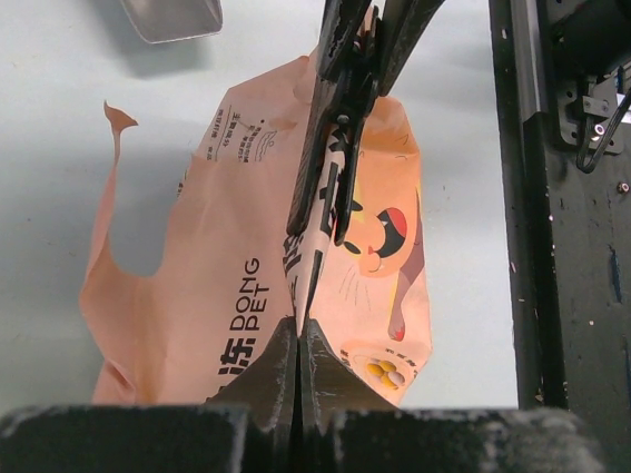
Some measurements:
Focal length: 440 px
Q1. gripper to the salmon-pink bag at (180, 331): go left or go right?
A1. left

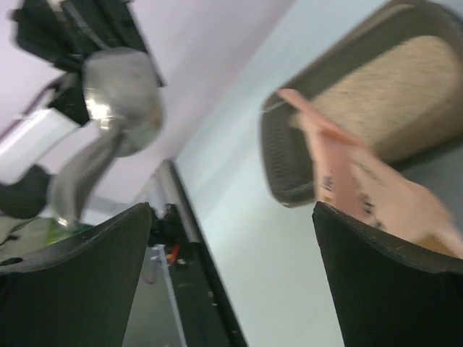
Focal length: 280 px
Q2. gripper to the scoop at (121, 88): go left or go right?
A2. left

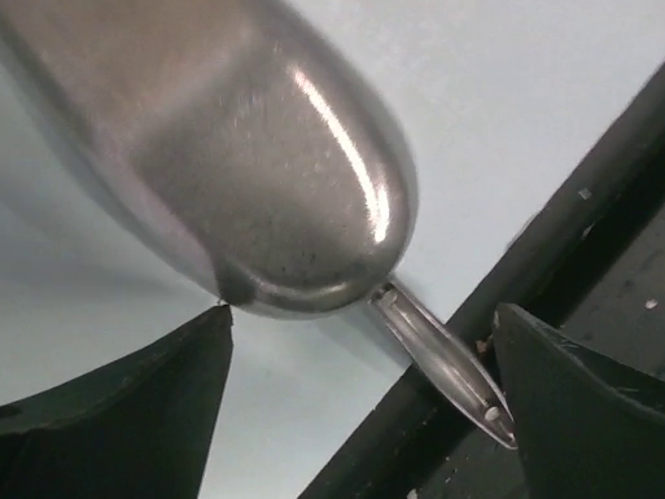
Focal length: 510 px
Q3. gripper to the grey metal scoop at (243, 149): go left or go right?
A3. left

